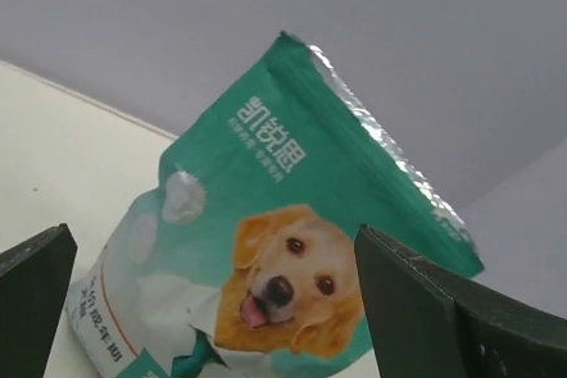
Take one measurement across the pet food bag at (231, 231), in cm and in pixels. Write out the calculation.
Physical size ≈ 20.6 cm
Opposite edges: (170, 146), (332, 373)
Size in pixels = √((332 - 170)² + (373 - 146)²) = 279 px
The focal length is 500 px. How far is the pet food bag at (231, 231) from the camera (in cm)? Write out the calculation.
Depth = focal length × physical size / size in pixels = 500 × 20.6 / 279 = 36.9 cm
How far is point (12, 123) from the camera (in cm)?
65.3
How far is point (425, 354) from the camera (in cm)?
9.8
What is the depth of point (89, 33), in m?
0.71
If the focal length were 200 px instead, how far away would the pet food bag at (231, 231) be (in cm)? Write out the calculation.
Depth = focal length × physical size / size in pixels = 200 × 20.6 / 279 = 14.8 cm
